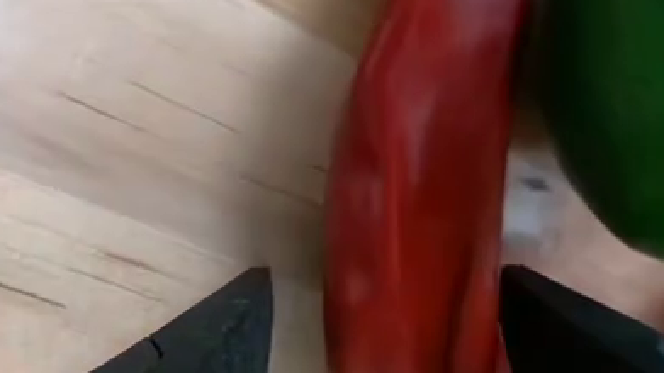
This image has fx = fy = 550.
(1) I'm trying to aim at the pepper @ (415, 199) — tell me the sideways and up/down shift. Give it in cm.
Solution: 0.2 cm right / 2.3 cm up.
